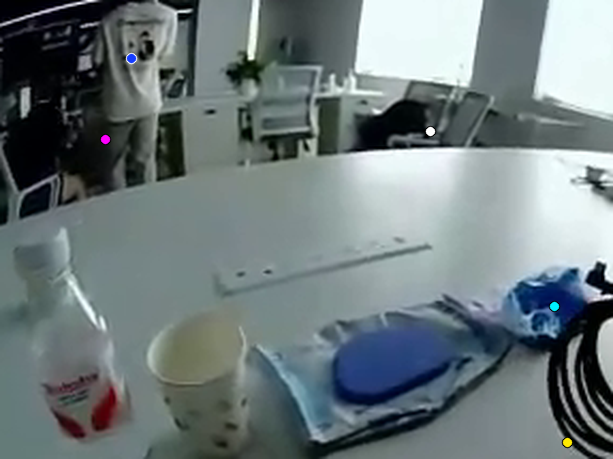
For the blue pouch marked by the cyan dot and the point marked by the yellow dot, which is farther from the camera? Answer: The blue pouch marked by the cyan dot
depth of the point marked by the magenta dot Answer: 8.1 feet
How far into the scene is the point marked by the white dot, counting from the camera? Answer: 8.6 feet
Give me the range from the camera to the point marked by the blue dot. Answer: 7.7 feet
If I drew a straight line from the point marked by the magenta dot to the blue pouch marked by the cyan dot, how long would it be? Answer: 8.5 feet
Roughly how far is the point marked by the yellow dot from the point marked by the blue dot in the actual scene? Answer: 8.8 feet
